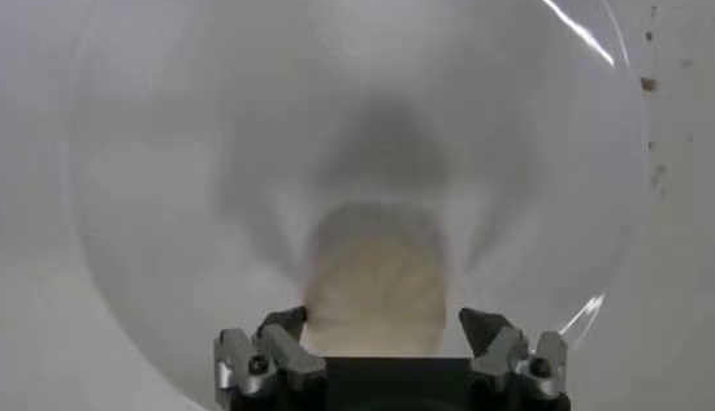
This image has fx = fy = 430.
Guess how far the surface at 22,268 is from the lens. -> 23.4 cm
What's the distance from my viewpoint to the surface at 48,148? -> 23.4 cm
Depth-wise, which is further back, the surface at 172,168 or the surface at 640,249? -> The surface at 640,249
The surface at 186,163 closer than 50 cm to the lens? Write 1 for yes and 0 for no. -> 1
